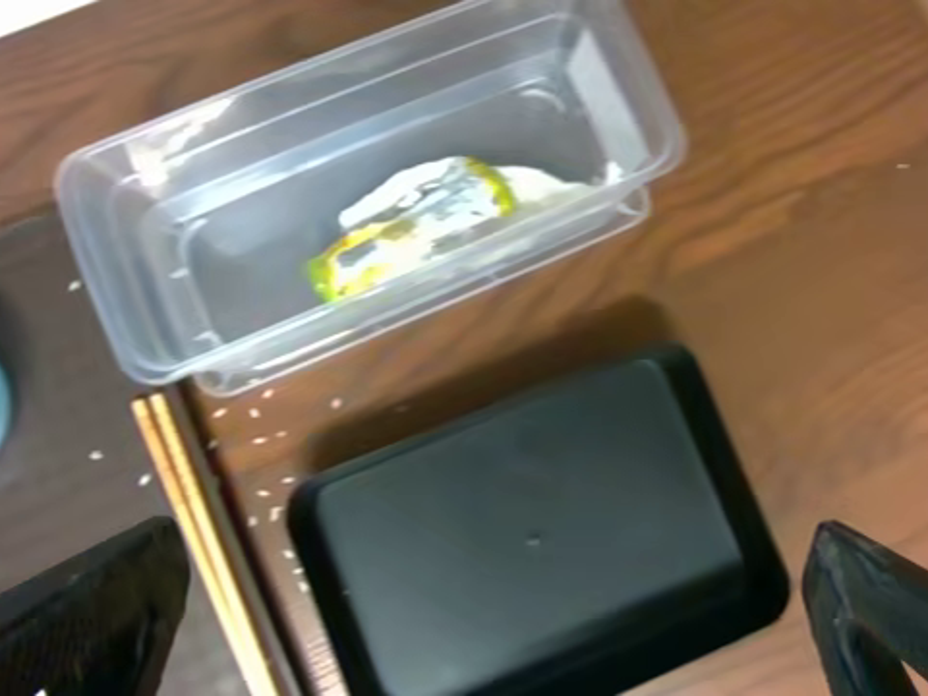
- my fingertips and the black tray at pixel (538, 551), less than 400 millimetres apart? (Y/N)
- Y
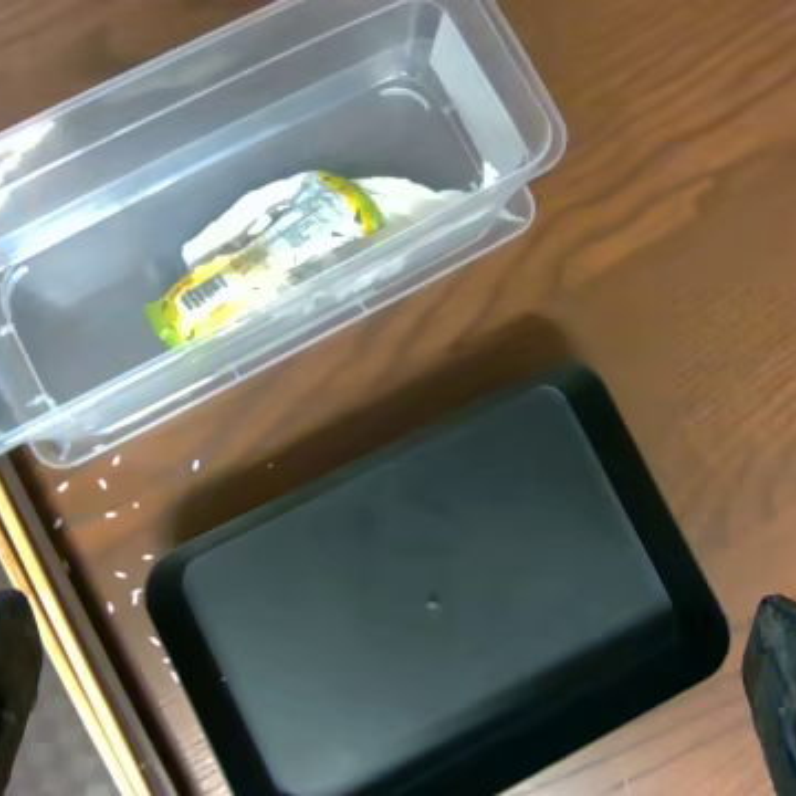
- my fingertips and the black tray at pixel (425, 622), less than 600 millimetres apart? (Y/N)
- Y
